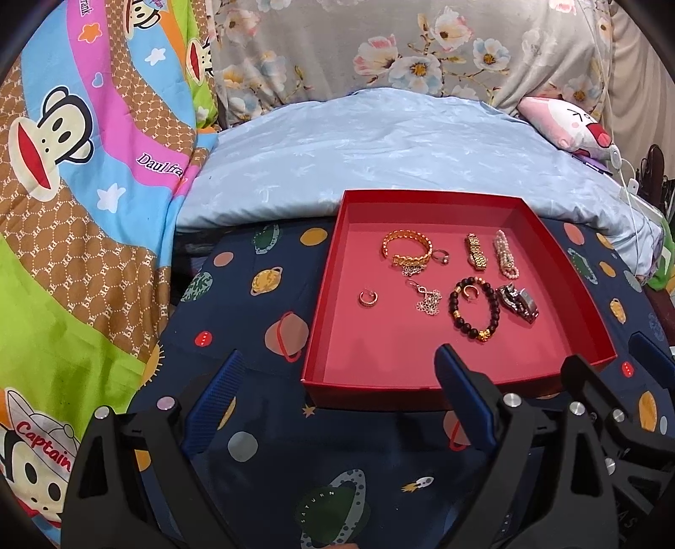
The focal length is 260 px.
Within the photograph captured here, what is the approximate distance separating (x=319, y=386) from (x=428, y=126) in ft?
2.29

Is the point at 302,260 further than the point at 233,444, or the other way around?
the point at 302,260

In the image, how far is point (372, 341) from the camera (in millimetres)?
211

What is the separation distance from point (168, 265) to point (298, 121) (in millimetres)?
634

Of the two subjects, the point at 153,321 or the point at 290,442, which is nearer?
the point at 290,442

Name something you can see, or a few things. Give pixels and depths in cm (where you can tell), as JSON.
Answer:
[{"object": "silver earring", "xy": [426, 297], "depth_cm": 23.7}, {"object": "dark bead bracelet", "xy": [474, 308]}, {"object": "gold ring", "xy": [368, 297]}, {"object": "silver watch", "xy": [517, 302], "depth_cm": 20.3}, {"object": "light blue quilt", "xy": [359, 143], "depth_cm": 48.4}, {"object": "pearl bracelet", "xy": [505, 260]}]

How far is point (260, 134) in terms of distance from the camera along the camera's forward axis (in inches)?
25.10

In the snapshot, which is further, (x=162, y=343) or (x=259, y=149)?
(x=259, y=149)

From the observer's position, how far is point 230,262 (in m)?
0.32

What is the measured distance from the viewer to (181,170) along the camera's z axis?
411 mm

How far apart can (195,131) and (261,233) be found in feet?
1.35

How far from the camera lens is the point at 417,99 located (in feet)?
2.62

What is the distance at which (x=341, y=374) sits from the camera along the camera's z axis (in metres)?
0.19

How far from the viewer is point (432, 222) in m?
0.32

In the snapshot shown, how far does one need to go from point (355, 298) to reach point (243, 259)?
160 millimetres

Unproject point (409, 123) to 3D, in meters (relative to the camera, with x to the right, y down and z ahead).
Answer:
(0.198, -0.416, 0.611)

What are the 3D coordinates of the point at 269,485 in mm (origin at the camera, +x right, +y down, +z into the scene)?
(-47, 145, 131)

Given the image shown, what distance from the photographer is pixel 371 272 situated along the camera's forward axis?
27.0 cm
